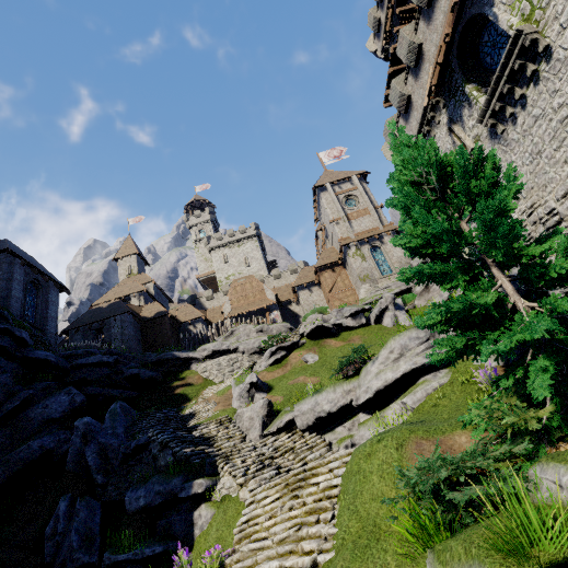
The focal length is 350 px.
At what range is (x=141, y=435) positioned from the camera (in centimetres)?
1883

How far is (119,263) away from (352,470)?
5455cm

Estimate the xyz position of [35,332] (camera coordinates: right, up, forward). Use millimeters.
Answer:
(-18572, -3528, 26980)

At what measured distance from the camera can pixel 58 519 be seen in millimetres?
16183

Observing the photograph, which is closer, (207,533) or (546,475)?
(546,475)

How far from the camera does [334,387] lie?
14.3 metres

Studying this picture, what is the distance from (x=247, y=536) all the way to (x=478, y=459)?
7011 millimetres

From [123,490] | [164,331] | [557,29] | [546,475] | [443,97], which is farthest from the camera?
[164,331]

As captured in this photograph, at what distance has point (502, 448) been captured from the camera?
216 inches

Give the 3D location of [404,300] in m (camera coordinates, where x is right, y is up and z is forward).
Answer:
(10.20, -1.32, 29.38)

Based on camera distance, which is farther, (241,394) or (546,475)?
(241,394)

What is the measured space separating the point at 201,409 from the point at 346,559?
16284mm

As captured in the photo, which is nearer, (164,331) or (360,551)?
(360,551)

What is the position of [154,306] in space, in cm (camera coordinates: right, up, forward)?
(-1503, -257, 4155)

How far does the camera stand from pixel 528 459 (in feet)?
17.5

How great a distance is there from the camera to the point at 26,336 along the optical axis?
946 inches

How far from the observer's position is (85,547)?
14465 mm

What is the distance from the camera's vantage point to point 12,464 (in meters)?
19.4

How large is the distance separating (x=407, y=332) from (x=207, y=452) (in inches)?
389

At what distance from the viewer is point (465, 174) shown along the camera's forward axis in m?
7.27

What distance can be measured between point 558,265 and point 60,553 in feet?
66.3

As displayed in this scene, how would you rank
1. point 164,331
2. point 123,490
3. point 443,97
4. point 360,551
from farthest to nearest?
point 164,331 > point 443,97 > point 123,490 > point 360,551

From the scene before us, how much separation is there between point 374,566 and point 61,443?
21730 millimetres
